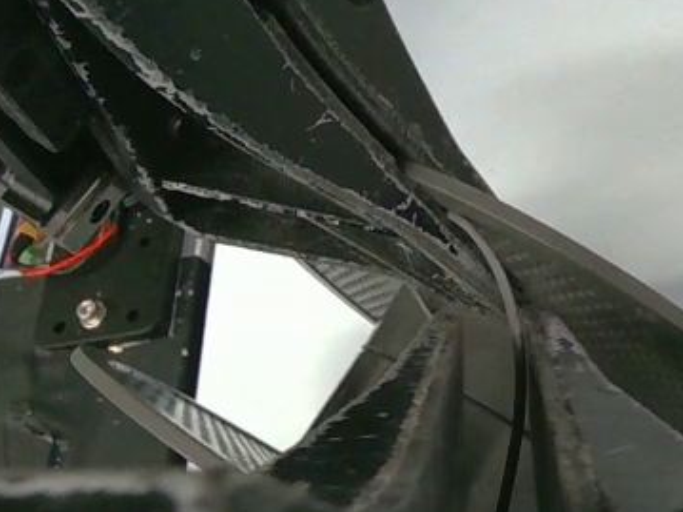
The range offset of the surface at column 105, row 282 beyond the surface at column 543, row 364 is 32.2 cm.
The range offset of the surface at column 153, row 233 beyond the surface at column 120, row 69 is 29.8 cm.
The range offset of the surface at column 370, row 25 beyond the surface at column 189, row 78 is 2.2 cm.
